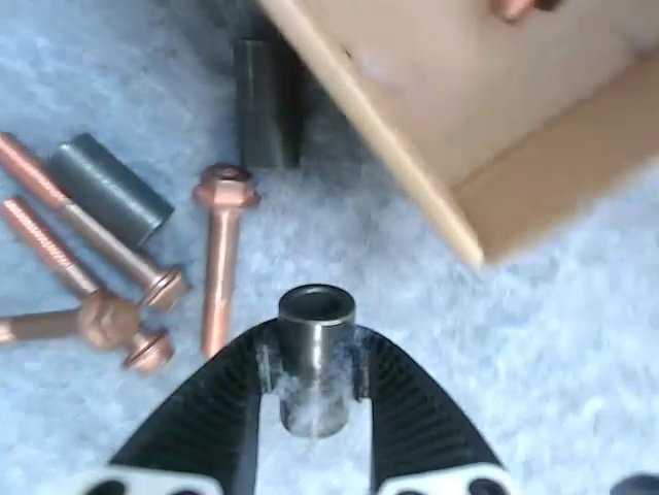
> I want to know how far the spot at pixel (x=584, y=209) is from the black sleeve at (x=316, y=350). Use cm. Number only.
7.1
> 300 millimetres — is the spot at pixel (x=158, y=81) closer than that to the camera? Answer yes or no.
yes
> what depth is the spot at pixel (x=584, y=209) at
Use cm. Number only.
11.0
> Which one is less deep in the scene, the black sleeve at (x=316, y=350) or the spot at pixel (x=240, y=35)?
black sleeve at (x=316, y=350)
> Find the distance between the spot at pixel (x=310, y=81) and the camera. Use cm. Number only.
13.5
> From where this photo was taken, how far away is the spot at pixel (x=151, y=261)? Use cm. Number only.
15.5
